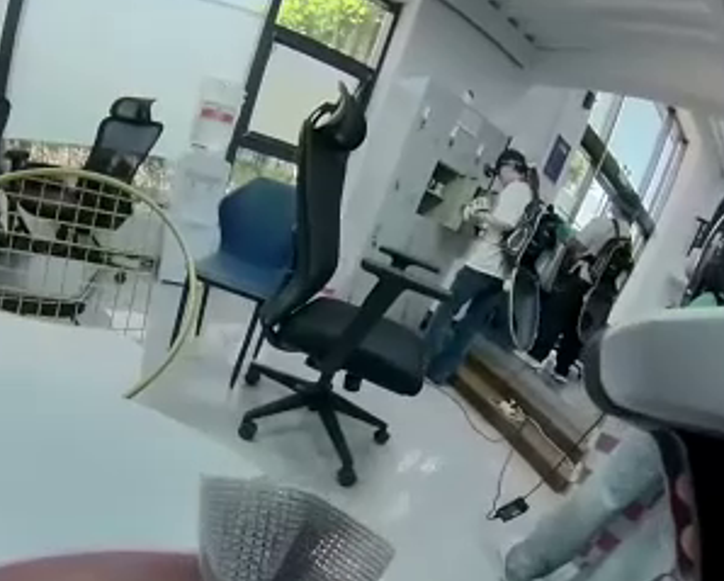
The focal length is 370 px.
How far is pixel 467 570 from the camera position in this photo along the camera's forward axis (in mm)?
1034

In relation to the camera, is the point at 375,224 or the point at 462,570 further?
the point at 375,224

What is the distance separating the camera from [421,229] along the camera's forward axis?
2900mm

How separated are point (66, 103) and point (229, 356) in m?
2.10

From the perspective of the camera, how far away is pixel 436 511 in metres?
1.24

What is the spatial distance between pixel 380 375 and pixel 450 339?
62.86 inches

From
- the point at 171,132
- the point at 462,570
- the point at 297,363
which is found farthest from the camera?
the point at 171,132

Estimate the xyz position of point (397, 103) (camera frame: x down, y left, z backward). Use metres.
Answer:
(-1.331, -0.295, -2.750)

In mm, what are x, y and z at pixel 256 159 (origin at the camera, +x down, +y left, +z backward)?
(-1020, 739, -2785)

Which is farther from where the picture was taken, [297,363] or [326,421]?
[297,363]

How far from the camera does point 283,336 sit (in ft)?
3.67

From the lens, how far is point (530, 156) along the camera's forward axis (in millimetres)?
3686

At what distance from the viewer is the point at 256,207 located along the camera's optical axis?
63.70 inches

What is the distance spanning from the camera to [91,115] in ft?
6.79

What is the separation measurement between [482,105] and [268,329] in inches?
116.77

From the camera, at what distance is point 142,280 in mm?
2023

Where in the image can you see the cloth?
(290, 538)

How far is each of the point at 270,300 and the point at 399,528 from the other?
2.853 feet
